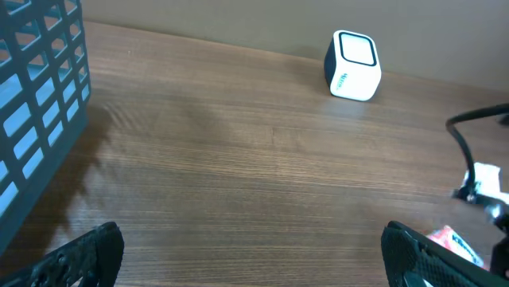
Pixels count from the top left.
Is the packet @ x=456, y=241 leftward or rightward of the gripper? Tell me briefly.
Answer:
The packet @ x=456, y=241 is positioned to the gripper's right.
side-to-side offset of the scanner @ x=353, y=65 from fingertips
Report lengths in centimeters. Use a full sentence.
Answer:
Compared with the fingertips, the scanner @ x=353, y=65 sits off to the side by 17.8 cm right.
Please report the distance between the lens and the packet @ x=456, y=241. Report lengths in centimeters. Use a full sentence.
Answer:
From where the picture was taken, the packet @ x=456, y=241 is about 25.8 cm away.
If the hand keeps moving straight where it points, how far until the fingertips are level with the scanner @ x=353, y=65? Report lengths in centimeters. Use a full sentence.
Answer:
The axial distance from the jaws to the scanner @ x=353, y=65 is 41.1 cm.
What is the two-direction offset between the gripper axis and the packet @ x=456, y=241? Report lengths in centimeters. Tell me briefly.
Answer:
Go 20.4 cm right and 12.9 cm down.
